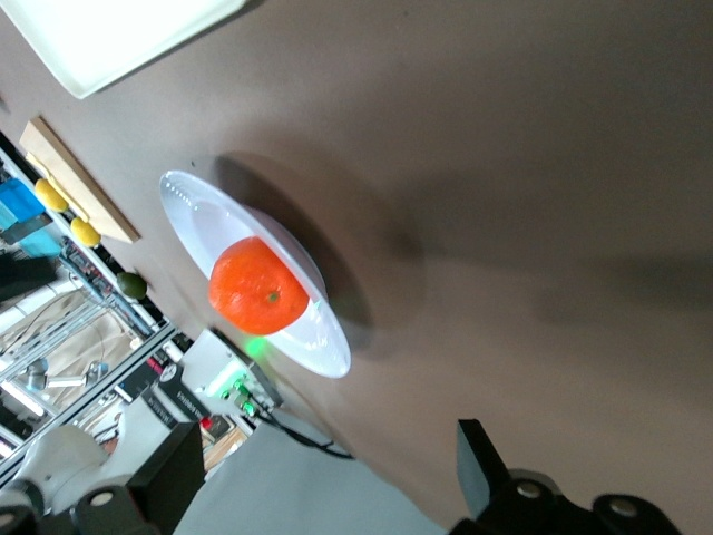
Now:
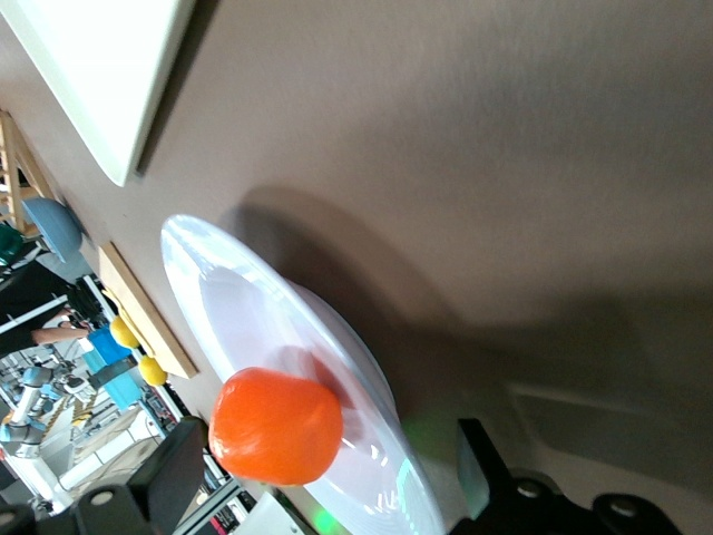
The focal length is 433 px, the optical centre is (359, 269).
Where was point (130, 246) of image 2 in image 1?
[70, 129]
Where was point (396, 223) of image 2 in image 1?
[290, 185]
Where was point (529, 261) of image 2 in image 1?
[344, 216]
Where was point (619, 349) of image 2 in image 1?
[376, 254]
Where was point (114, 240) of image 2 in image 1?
[45, 117]
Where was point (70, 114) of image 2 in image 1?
[20, 27]
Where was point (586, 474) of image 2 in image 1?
[375, 303]
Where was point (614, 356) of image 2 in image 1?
[375, 256]
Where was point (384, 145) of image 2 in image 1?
[283, 151]
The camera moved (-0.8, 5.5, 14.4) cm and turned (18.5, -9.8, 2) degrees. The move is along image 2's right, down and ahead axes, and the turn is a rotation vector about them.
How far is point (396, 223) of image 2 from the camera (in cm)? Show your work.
In image 1: (290, 185)
Lens distortion: small
With the camera's turn undone = (290, 185) rotated by (-18.5, 9.8, -2) degrees = (365, 328)
Shift in y = 328 - 223 = 105 px
Pixels from centre = 328 - 269 = 59 px
Depth = (focal length * move down - pixels from centre * move ahead) / shift = (433 * 5.5 - 59 * 14.4) / 105 = (2381.5 - 849.6) / 105 = 1531.9 / 105 = 14.6 cm
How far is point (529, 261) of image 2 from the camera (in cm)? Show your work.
In image 1: (344, 216)
Lens distortion: small
With the camera's turn undone = (344, 216) rotated by (-18.5, 9.8, -2) degrees = (420, 357)
Shift in x = 420 - 529 = -109 px
Pixels from centre = 420 - 359 = 61 px
Depth = (focal length * move right - pixels from centre * move ahead) / shift = (433 * (-0.8) - 61 * 14.4) / (-109) = (-346.4 - 878.4) / (-109) = -1224.8 / (-109) = 11.2 cm
